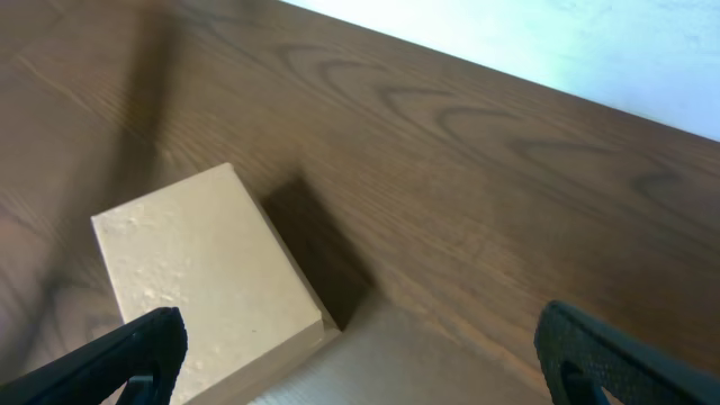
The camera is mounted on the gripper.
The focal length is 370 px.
Q1. Which way is the box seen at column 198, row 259, left or right of the gripper jaws?
A1. Going by the photo, left.

Q2. How far forward until the jaws are level with the box (millimetres)?
A2. 198 mm from the fingertips.

